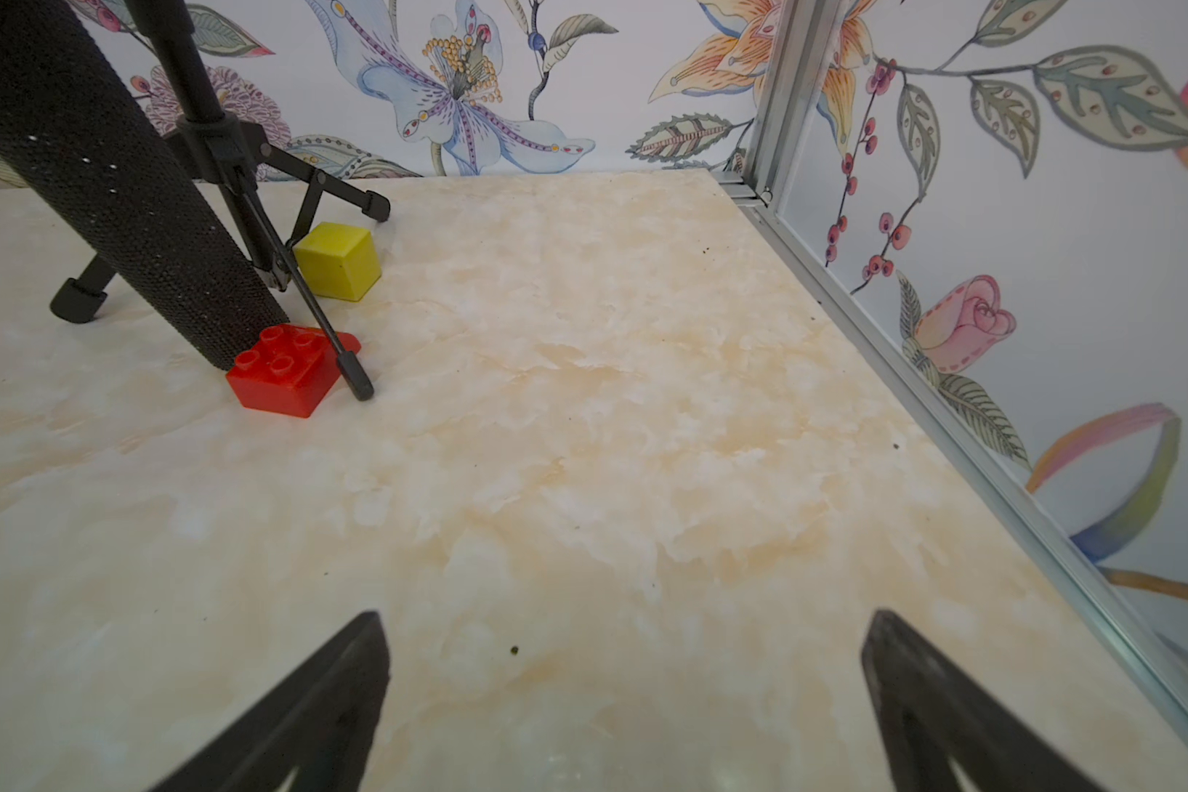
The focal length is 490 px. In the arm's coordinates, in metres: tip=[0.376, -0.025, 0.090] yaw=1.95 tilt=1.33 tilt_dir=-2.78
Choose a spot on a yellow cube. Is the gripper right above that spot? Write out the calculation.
Yellow cube: at (340, 259)
Going straight down, the gripper lands at: (605, 761)
Gap right in the picture ≈ -0.154 m
Gap up in the picture ≈ 0.196 m
Picture right, in the arm's axes = (cos(yaw), sin(yaw)) = (cos(1.95), sin(1.95)) = (-0.370, 0.929)
Picture up, in the arm's axes = (-sin(yaw), cos(yaw)) = (-0.929, -0.370)
Move = gap right · picture right + gap up · picture up = -0.154 · (-0.370, 0.929) + 0.196 · (-0.929, -0.370) = (-0.125, -0.216) m
New position = tip + move = (0.376, -0.025) + (-0.125, -0.216) = (0.251, -0.241) m
Length of the move = √((-0.125)² + (-0.216)²) = 0.250 m
Lined up (within 0.02 m)? 0.250 ≥ 0.02, so no
